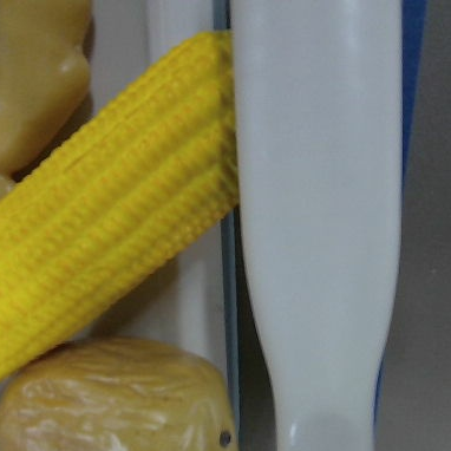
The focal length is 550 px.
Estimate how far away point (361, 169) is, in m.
0.108
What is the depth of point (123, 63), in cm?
20.2
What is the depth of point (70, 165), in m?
0.168
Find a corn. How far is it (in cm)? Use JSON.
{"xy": [72, 272], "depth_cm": 17.3}
